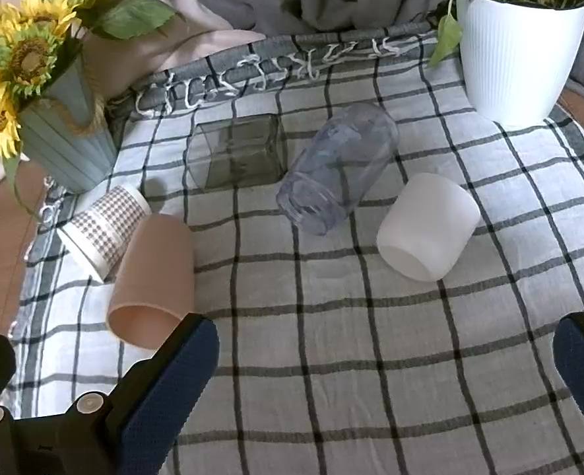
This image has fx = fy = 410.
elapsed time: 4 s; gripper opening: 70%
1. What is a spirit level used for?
It is used to check whether a surface is perfectly horizontal or vertical.
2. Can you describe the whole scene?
A checked cloth with a fringed edge is spread out, and a patterned cup, a pinkish cup, a white cup and two see-through glasses are scattered on it. Sunflowers in a grey container stand at the upper left, and a white pot is at the upper right. Dark blue gripper fingers reach in from the lower left and the right edge.
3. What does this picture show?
Several cups and clear glasses lie on a black-and-white checked cloth, with potted plants behind them and dark gripper fingers in front.
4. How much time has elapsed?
4 s
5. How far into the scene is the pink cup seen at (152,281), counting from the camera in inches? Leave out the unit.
12.0
